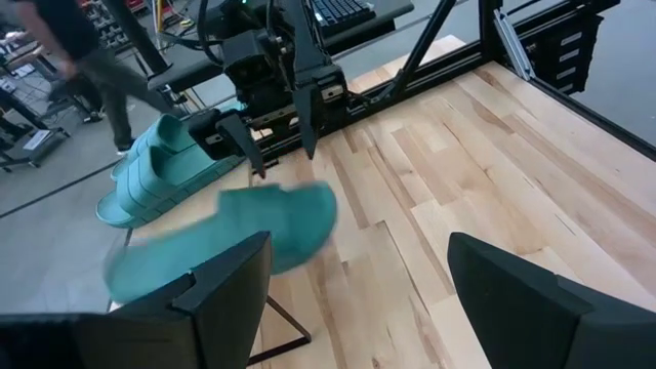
Query: Which has the lower depth value, the point at <151, 131> or the point at <214, 321>?
Result: the point at <214, 321>
Query: Say the depth of the point at <452, 88>. Report lengths in m.
Result: 0.701 m
Query: How far from the camera would you say the point at <623, 247> is? Report lengths in m.
Result: 0.392 m
Query: How far into the scene is the point at <270, 91>, counting from the camera? Report lengths in m.
Result: 0.364 m
Query: How far apart, point to point, are the point at <151, 131> and the point at <623, 247>? Report lengths in m.
Result: 0.686 m
Query: How much distance separates the camera from the point at <637, 260>? Report lengths in m.
Result: 0.378 m
Query: How far does the camera sit from the point at <567, 162>? Report lengths in m.
Result: 0.492 m
